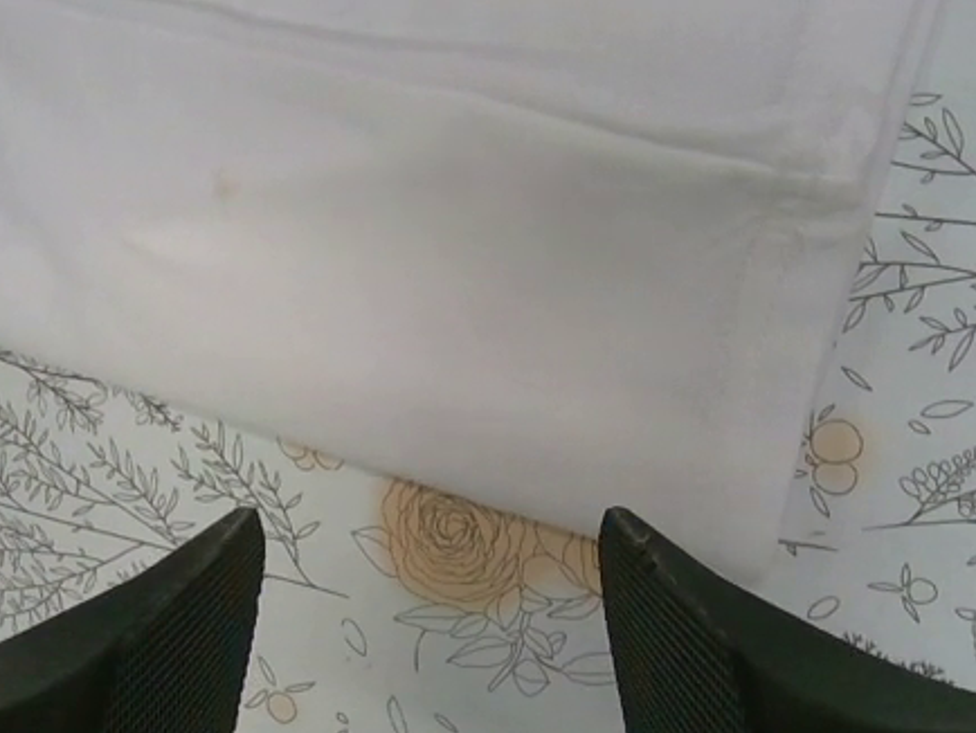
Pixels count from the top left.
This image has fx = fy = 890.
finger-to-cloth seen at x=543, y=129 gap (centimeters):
9.7
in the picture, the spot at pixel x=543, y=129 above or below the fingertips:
above
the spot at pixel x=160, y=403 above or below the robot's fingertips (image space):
above
